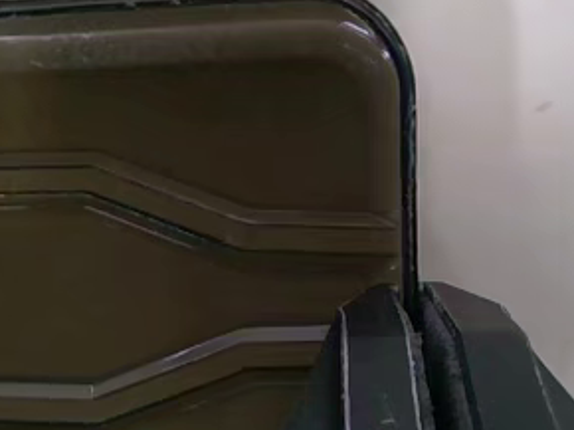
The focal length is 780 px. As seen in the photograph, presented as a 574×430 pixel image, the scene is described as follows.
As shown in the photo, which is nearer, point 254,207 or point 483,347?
point 483,347

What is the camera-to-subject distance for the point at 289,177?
0.100 m

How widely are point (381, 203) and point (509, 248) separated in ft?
0.073

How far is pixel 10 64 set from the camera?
0.103 m

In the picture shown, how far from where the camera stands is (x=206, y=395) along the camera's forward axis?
101 millimetres

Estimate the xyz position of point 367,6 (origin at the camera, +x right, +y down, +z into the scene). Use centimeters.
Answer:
(1.0, -2.4, 9.3)

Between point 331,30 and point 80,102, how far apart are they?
0.035 meters

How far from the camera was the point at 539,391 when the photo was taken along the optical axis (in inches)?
2.71

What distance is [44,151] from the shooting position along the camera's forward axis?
0.104 meters

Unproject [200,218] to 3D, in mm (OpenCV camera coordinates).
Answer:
(-11, 1, 105)

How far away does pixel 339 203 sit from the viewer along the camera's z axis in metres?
0.097

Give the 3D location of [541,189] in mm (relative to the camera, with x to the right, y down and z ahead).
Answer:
(35, -3, 105)

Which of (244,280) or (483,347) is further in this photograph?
(244,280)

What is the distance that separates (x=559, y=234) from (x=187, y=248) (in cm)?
5.0

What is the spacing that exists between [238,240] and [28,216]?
1.15 inches

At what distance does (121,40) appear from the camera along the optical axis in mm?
101

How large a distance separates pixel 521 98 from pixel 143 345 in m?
0.062

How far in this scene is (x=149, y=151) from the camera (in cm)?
10.4

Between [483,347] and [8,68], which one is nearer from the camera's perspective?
[483,347]

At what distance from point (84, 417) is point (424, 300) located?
2.12 inches

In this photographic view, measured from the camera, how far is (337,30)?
91mm
